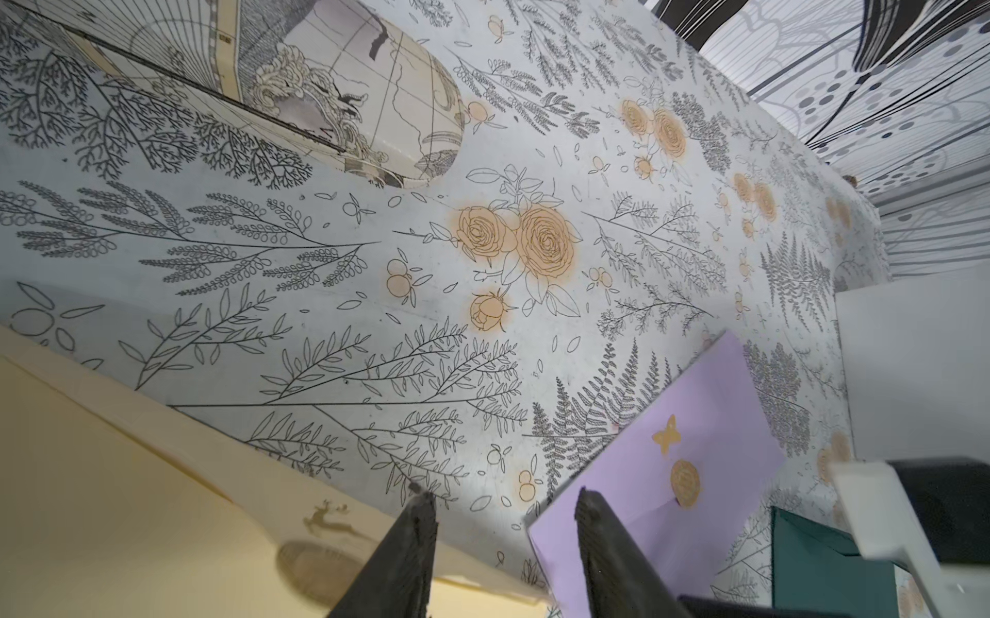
Hey, is the purple envelope near (682, 537) within 300 millimeters of your fingertips right now? Yes or no?
Yes
